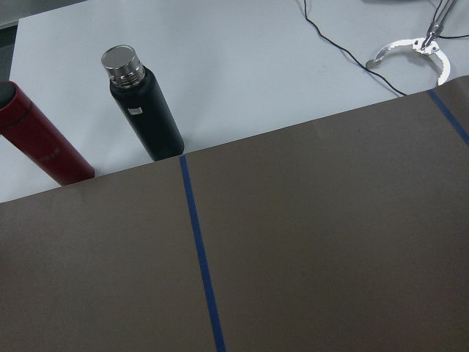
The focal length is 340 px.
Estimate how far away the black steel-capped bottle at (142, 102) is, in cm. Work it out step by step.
Physical span ≈ 6.0 cm
Edge pixels: (123, 112), (162, 93)
Span in the image = √((162 − 123)² + (112 − 93)²) = 43 px
Depth = focal length × physical span / span in the image = 340 × 6.0 / 43 = 47.4 cm
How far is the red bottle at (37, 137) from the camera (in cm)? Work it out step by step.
Physical span ≈ 5.2 cm
Edge pixels: (22, 152), (52, 124)
Span in the image = √((52 − 22)² + (152 − 124)²) = 41 px
Depth = focal length × physical span / span in the image = 340 × 5.2 / 41 = 43.1 cm
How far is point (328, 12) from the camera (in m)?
0.675
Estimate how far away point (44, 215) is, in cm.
47.5
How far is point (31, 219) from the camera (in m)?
0.476
